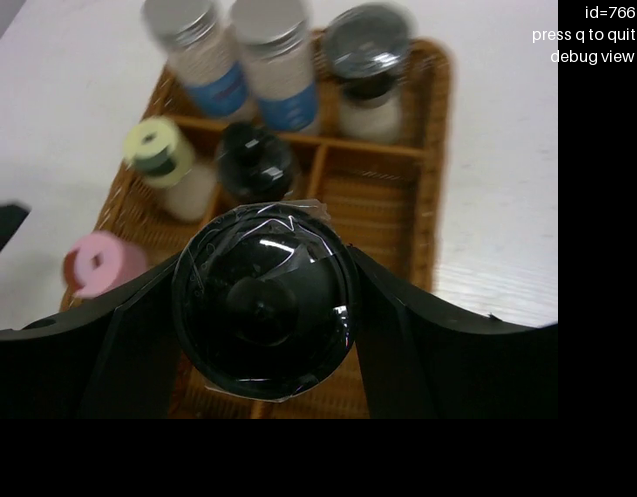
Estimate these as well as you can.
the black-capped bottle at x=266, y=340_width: 5.6 cm.
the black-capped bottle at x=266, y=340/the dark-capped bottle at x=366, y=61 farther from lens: The dark-capped bottle.
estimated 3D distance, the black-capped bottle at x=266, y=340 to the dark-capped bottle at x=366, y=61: 21.0 cm.
